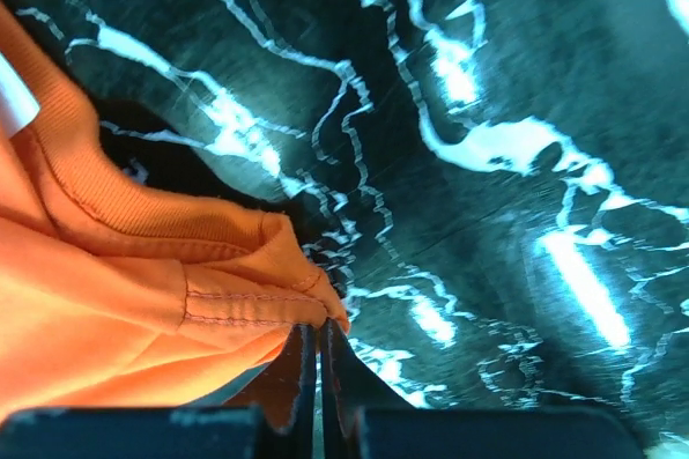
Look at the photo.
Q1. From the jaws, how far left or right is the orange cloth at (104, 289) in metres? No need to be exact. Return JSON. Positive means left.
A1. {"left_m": 0.06}

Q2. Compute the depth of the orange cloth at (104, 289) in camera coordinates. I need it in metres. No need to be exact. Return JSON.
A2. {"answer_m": 0.13}

